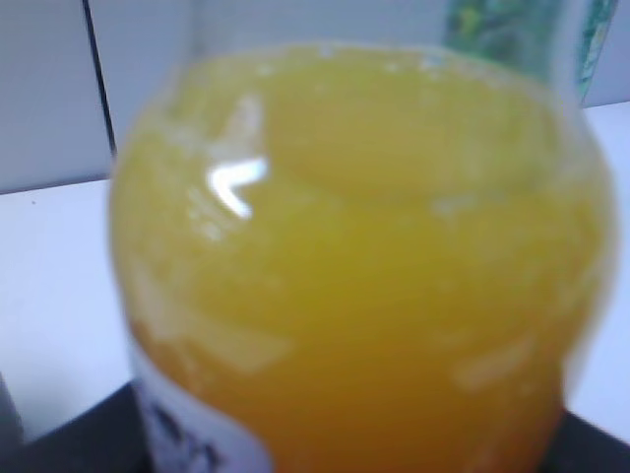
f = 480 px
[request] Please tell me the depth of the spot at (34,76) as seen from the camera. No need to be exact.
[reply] 0.28 metres.
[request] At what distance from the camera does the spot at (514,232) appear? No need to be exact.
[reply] 0.29 metres.
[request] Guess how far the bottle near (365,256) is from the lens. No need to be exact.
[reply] 0.26 metres.
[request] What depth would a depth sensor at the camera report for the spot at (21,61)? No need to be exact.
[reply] 0.27 metres.
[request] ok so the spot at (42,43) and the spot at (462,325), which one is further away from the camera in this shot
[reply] The spot at (42,43).
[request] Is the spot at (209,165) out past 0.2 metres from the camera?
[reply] Yes.
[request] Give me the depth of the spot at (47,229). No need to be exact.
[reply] 0.27 metres.
